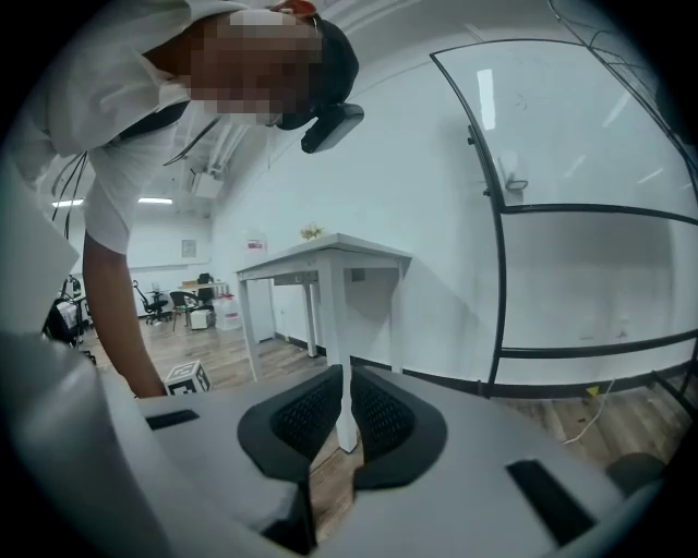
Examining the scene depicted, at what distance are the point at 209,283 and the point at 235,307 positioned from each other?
1.436 meters

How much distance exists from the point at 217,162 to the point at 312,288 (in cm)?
302.6

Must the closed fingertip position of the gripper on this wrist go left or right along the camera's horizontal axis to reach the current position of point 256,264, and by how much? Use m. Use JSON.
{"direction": "left", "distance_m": 0.372}

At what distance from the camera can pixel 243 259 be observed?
1.655 metres

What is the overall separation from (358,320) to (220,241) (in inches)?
164.82

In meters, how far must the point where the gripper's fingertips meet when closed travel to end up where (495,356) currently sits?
0.573

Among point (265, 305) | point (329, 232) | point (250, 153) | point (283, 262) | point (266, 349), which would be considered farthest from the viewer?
point (250, 153)

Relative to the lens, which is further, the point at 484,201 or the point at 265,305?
the point at 265,305

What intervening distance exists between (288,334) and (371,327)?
1088 millimetres

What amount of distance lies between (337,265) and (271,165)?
83.12 inches

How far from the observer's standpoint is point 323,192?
1173mm

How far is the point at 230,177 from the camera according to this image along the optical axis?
2.868 meters

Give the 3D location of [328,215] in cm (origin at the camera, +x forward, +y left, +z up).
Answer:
(115.7, 16.5, 48.7)

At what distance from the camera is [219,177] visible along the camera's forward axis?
101.89 inches

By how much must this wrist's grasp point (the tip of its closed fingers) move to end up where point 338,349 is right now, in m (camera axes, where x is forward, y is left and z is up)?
(0.315, 0.027, -0.132)

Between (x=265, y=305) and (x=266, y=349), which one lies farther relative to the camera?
(x=265, y=305)

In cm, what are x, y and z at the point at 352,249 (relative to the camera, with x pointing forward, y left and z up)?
(44.7, -0.5, 8.8)

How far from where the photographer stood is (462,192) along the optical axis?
63.9cm

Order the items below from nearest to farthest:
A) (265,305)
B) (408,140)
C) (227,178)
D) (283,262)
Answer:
1. (283,262)
2. (408,140)
3. (265,305)
4. (227,178)

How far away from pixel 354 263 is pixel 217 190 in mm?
4359

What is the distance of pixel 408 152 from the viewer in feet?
2.502

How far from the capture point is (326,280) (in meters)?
0.412

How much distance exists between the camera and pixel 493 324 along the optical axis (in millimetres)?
611

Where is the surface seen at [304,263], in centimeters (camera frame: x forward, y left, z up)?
(45.2, 13.1, 5.0)

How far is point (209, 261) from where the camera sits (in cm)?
434.7

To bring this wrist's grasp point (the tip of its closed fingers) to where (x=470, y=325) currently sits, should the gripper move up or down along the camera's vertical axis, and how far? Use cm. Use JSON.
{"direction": "down", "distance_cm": 16.3}

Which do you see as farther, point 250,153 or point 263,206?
point 250,153
